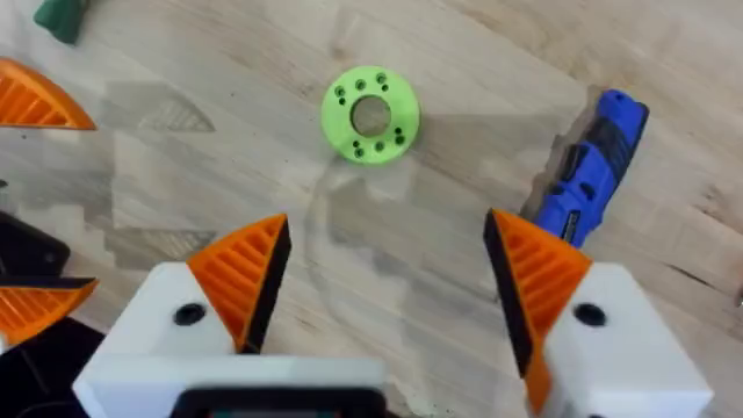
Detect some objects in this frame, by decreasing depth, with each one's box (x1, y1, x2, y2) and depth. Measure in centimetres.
- lime green ring: [322, 66, 420, 165]; 38.0 cm
- blue cordless screwdriver: [534, 89, 649, 247]; 37.0 cm

